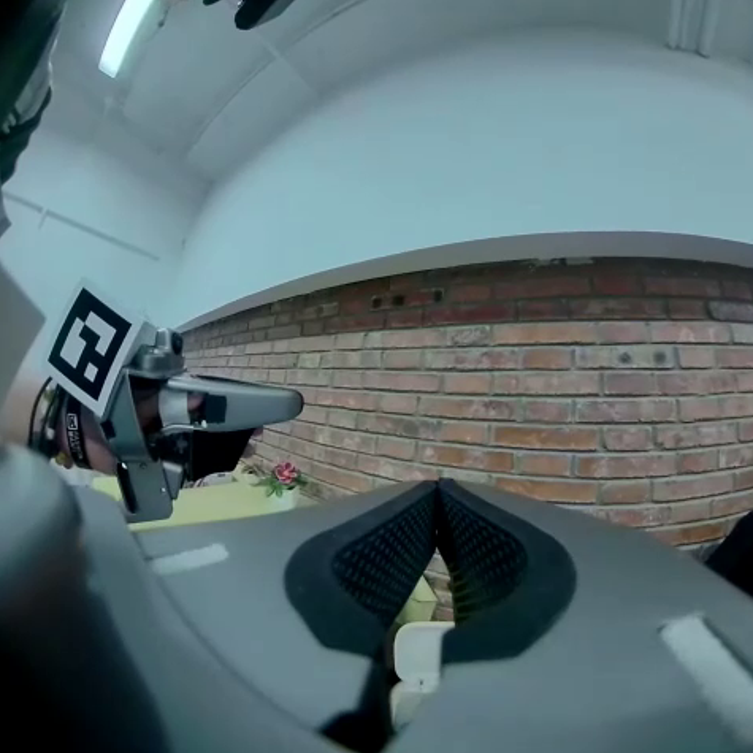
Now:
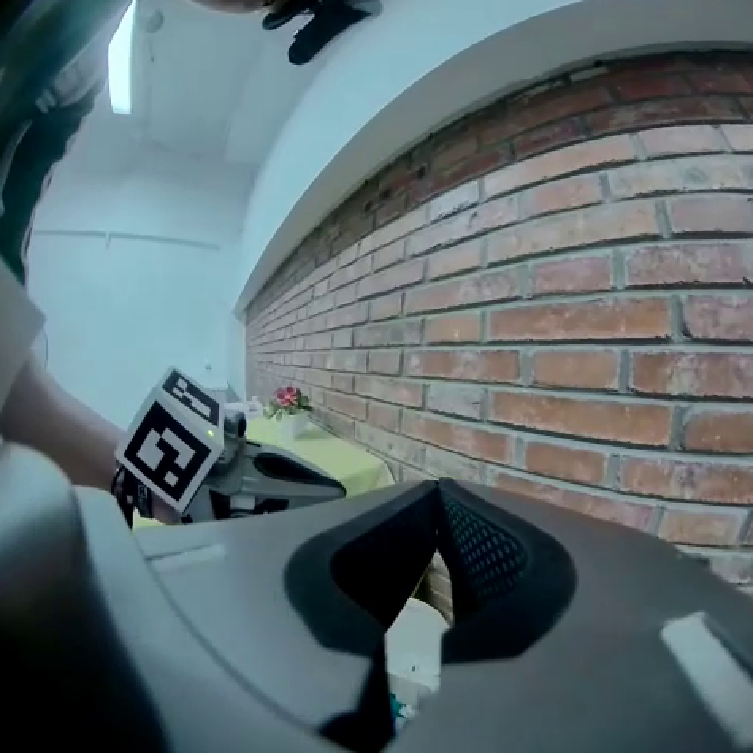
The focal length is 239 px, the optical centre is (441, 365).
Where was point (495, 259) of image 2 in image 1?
[499, 391]
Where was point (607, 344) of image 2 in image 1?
[564, 452]
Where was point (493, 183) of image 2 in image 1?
[501, 333]
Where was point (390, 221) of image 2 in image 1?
[405, 328]
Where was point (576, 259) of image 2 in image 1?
[550, 402]
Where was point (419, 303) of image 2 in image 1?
[435, 409]
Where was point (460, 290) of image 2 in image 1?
[471, 407]
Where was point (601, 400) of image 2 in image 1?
[560, 481]
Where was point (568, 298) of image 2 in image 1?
[544, 425]
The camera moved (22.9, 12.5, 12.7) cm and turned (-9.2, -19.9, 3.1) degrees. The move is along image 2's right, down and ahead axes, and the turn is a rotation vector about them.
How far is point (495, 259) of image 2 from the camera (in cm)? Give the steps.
Same point in image 1: (499, 391)
Lens distortion: small
Corrected for the turn = (499, 391) rotated by (9.2, 19.9, -3.1) degrees = (600, 347)
Disparity in x = 600 - 495 = 105 px
Pixels from centre = 600 - 441 = 159 px
Depth = (focal length × move right - pixels from centre × move ahead) / disparity = (239 × 22.9 - 159 × 12.7) / 105 = (5473.1 - 2019.3) / 105 = 3453.8 / 105 = 32.9 cm
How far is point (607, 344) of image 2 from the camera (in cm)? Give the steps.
Same point in image 1: (564, 452)
Lens distortion: too large to triangulate
Estimated depth ≈ 24.3 cm
